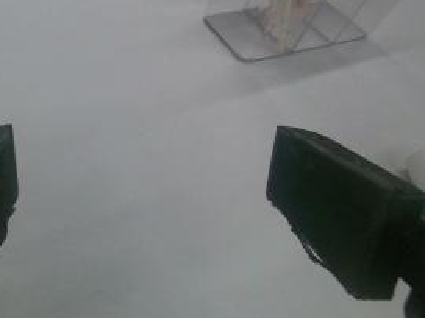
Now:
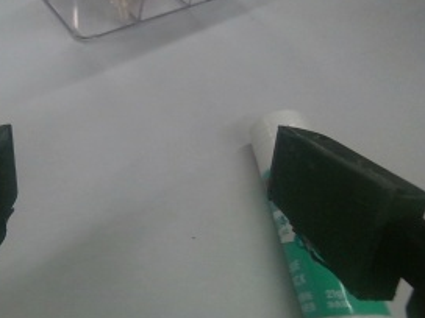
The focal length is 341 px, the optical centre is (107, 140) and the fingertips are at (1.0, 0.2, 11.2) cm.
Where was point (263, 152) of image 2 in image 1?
[423, 179]
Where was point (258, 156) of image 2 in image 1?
[416, 182]
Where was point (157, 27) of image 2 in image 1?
[306, 58]
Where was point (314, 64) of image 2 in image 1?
out of view
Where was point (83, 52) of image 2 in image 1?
[245, 72]
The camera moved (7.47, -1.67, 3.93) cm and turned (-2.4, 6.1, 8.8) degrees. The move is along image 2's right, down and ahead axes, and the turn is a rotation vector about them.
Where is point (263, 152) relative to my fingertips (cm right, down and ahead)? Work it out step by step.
Same point in image 1: (423, 179)
Lens distortion: small
Corrected for the turn = (423, 179) rotated by (2.4, -6.1, -8.8) degrees = (362, 120)
Disparity in x = 362 - 263 = 99 px
Pixels from centre = 362 - 107 = 255 px
Depth = (focal length * move right - pixels from centre * move ahead) / disparity = (341 * 7.47 - 255 * 3.93) / 99 = (2547.27 - 1002.15) / 99 = 1545.12 / 99 = 15.6 cm
Right of the camera = (x - centre x) * depth / focal length = (263 - 107) * 15.6 / 341 = 7.1 cm
Down from the camera = (y - centre y) * depth / focal length = (152 - 140) * 15.6 / 341 = 0.5 cm
Offset = (right, down, depth) - fingertips = (7.1, 0.5, 15.6) - (1.0, 0.2, 11.2) = (6.1, 0.3, 4.4) cm
Between the fingers? no
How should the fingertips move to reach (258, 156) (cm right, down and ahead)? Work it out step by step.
Same point in image 1: (416, 182)
Lens distortion: small
Corrected for the turn = (416, 182) rotated by (2.4, -6.1, -8.8) degrees = (357, 124)
Disparity in x = 357 - 258 = 99 px
Pixels from centre = 357 - 107 = 250 px
Depth = (focal length * move right - pixels from centre * move ahead) / disparity = (341 * 7.47 - 250 * 3.93) / 99 = (2547.27 - 982.5) / 99 = 1564.77 / 99 = 15.8 cm
Right of the camera = (x - centre x) * depth / focal length = (258 - 107) * 15.8 / 341 = 7.0 cm
Down from the camera = (y - centre y) * depth / focal length = (156 - 140) * 15.8 / 341 = 0.7 cm
Offset = (right, down, depth) - fingertips = (7.0, 0.7, 15.8) - (1.0, 0.2, 11.2) = (6.0, 0.5, 4.6) cm
Between the fingers? no
